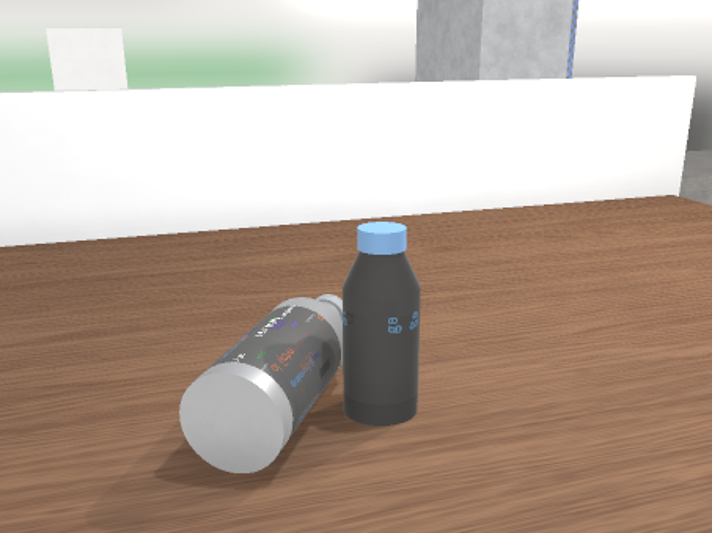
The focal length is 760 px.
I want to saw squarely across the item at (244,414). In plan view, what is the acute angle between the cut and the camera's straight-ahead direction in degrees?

About 75°

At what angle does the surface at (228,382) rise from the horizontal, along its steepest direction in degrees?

About 89°

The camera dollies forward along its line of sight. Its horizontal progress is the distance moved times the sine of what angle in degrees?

About 74°

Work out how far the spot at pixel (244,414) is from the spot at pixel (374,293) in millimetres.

About 106mm

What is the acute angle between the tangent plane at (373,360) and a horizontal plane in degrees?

About 90°

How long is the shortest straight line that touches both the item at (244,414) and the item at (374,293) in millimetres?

About 6mm

